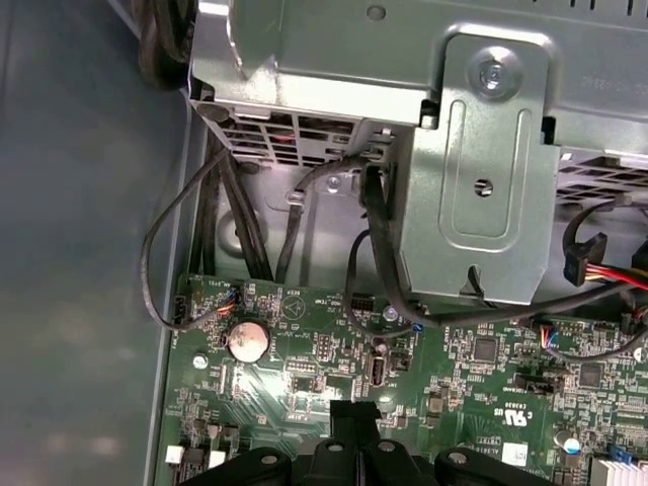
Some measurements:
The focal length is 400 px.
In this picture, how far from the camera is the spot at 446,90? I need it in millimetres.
127 mm
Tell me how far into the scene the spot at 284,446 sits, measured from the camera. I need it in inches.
8.1 in
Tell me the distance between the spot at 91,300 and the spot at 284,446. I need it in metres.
0.126 m
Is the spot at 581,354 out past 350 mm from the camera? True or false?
false
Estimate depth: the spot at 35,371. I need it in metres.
0.107 m
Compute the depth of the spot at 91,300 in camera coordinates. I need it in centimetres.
13.0 cm
